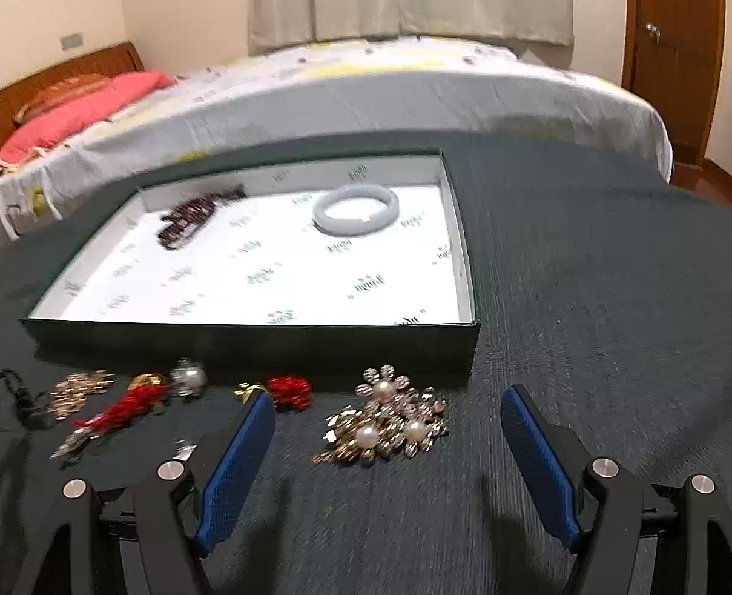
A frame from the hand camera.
which is nearer, the spot at pixel (474, 319) or the spot at pixel (571, 144)
The spot at pixel (474, 319)

which one closer to camera, the spot at pixel (397, 271) or the spot at pixel (471, 382)?
The spot at pixel (471, 382)

Please report the distance between the lens and the spot at pixel (526, 535). Use cm. Roughly is fine.
11cm

How far away does the spot at pixel (104, 82) sit from the point where this was shot? Use cm. Roughly is fine.
110cm

How far from the camera would you say the spot at pixel (326, 463) is? Use cm. Roughly is fine.
15cm

How far does the spot at pixel (397, 271) sit from the spot at pixel (104, 82)? Use cm. Roughly is fine.
170cm

